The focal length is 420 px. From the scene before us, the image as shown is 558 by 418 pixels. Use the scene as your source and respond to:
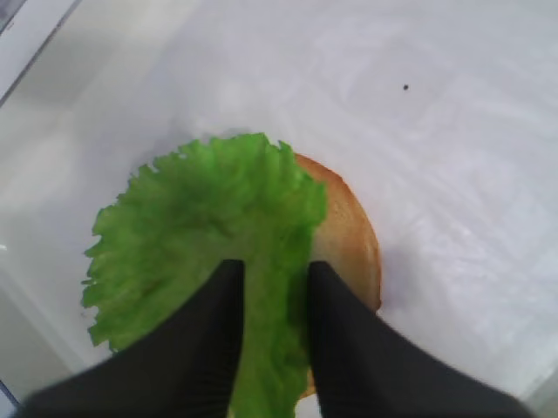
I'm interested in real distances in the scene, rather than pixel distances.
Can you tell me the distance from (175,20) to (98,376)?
0.561 feet

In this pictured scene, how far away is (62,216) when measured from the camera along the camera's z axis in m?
0.20

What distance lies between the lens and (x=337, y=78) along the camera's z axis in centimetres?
17.7

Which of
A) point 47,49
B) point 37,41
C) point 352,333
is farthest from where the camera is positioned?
point 37,41

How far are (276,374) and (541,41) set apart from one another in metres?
0.16

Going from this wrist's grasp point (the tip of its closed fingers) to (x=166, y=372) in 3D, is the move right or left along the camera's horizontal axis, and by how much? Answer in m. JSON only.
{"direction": "left", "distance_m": 0.017}

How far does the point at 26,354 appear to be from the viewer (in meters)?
0.20

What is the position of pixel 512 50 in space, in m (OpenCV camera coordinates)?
(0.087, -0.055, 0.163)

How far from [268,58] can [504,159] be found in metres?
0.10

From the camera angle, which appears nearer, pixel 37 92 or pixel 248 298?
pixel 248 298

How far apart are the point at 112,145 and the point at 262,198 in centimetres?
8.5

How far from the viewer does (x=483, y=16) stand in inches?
6.52

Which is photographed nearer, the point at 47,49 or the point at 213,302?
the point at 213,302

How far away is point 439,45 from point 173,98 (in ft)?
0.38

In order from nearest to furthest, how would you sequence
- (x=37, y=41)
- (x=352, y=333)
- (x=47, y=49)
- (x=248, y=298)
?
(x=352, y=333)
(x=248, y=298)
(x=47, y=49)
(x=37, y=41)

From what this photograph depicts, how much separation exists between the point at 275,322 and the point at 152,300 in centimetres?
4.9

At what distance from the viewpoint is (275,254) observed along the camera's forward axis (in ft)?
0.52

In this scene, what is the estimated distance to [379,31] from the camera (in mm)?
174

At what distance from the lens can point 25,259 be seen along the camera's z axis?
0.686 feet

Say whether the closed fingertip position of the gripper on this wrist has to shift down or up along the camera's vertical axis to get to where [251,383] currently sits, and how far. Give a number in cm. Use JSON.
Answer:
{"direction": "down", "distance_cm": 4.2}

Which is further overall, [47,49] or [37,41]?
[37,41]

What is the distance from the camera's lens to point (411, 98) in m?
0.17

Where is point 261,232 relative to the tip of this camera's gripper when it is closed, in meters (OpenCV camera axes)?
(-0.007, -0.011, 0.037)

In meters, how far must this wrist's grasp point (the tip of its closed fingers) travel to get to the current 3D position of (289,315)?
0.04

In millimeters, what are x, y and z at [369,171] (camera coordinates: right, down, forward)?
(35, -10, 172)

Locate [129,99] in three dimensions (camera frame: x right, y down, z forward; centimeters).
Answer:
(-7.1, -4.5, 19.9)

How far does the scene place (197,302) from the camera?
91 mm
